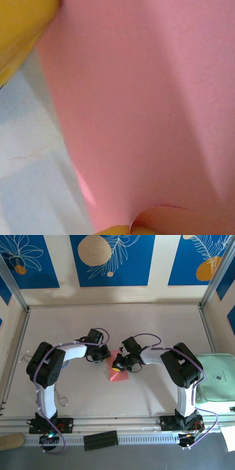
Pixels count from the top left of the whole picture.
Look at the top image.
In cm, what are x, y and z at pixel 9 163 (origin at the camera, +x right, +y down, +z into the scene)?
(-5.4, 2.3, 15.3)

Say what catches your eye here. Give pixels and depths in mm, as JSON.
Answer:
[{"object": "sheet", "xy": [205, 84], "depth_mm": 55}]

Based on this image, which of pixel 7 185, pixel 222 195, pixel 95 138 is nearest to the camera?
pixel 222 195

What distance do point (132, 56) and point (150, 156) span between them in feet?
0.079

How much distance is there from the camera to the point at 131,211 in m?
0.089

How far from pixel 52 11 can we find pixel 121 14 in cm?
1.9

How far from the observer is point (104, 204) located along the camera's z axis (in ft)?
0.325

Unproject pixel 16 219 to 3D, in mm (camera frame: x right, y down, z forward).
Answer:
(-61, 62, 185)

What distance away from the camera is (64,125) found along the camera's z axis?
0.098 m

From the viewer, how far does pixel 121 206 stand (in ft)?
0.302

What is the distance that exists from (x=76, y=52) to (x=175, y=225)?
0.051 metres

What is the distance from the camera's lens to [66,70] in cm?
8.6

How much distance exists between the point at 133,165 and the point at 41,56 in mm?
42

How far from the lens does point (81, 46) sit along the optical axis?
0.077 meters

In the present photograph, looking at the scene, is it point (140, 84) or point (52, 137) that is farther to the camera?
point (52, 137)

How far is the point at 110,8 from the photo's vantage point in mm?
65

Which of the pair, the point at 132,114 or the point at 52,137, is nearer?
the point at 132,114

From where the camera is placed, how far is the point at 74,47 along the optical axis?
0.260ft
